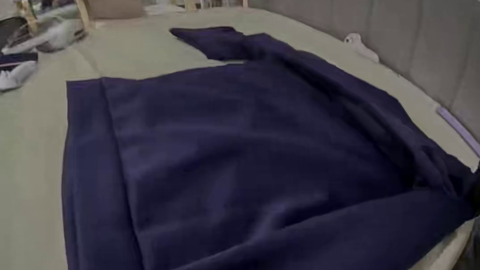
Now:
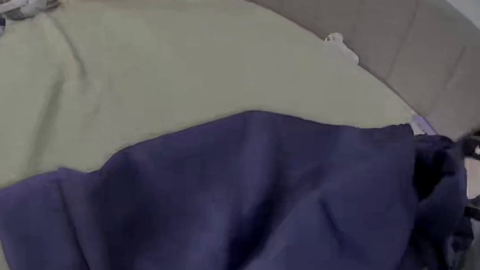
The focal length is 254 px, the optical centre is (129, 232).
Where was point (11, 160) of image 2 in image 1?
[59, 191]
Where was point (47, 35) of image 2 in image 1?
[78, 66]
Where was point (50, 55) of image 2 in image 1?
hidden
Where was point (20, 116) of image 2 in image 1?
[64, 148]
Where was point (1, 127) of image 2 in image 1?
[46, 160]
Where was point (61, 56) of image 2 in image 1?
hidden
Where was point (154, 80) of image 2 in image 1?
hidden
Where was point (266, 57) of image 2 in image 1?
hidden
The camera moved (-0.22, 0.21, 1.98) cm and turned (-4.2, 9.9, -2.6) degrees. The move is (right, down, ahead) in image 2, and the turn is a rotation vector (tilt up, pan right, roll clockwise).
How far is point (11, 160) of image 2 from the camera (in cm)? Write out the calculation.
Same point in image 1: (59, 191)
Lens distortion: too large to triangulate
Estimated depth ≈ 21.6 cm
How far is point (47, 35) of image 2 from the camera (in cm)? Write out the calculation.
Same point in image 1: (78, 66)
Lens distortion: too large to triangulate
Estimated depth ≈ 39.5 cm
